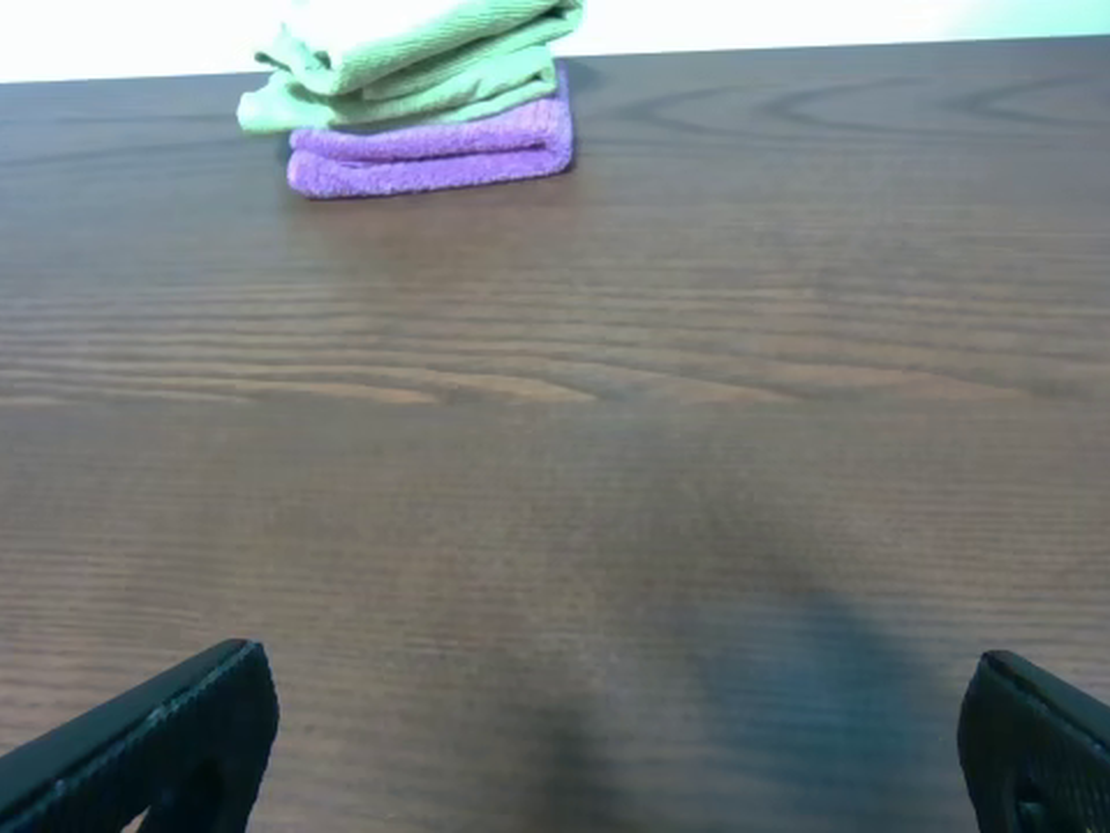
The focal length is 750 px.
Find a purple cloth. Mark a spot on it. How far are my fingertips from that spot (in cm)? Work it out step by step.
Where the fingertips would meet: at (604, 684), depth ≈ 9.5 cm
Purple cloth: at (516, 146), depth ≈ 40.5 cm
Forward = object depth - fingertip depth = 40.5 - 9.5 = 31.0 cm
Right of the fingertips ≈ -5.0 cm
Down from the fingertips ≈ -18.0 cm
Distance = sqrt(forward^2 + right^2 + down^2) = sqrt(31.0^2 + (-5.0)^2 + (-18.0)^2) = 36.2 cm
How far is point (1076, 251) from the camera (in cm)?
33.3
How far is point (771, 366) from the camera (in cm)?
29.4
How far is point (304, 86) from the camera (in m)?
0.400
